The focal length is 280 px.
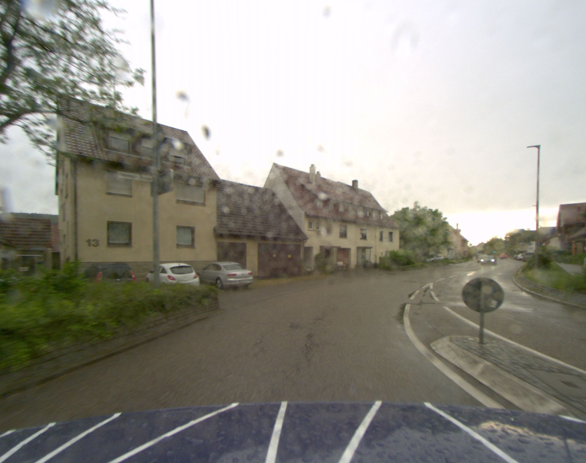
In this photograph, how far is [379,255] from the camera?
33795 millimetres

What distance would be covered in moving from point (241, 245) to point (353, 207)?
15.9 metres

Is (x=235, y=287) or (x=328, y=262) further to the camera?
(x=328, y=262)

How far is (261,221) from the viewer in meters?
23.0

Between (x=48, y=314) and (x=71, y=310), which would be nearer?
(x=48, y=314)

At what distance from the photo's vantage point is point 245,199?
24852mm

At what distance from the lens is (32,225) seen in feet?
72.5

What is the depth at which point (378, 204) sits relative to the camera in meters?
40.0

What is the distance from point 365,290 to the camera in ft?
46.1

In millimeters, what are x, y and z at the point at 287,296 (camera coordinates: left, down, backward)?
(228, 2729, -11379)

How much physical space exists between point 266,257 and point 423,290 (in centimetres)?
1172

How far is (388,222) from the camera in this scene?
121 ft

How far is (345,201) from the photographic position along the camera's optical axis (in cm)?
3149

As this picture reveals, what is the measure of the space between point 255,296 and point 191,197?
9.49 metres

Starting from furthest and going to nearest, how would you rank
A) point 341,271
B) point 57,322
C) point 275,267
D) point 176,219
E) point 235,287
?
1. point 341,271
2. point 275,267
3. point 176,219
4. point 235,287
5. point 57,322

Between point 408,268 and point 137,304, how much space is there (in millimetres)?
28630

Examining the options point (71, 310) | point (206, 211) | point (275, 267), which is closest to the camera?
point (71, 310)

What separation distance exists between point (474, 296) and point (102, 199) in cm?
1704

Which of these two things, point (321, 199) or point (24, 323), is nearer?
point (24, 323)

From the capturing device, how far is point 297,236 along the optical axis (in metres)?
24.5

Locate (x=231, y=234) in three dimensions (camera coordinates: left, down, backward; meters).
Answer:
(4.40, 0.23, -19.76)

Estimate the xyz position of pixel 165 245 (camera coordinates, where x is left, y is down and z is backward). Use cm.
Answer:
(787, 86, -1695)

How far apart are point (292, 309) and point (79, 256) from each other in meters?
12.2
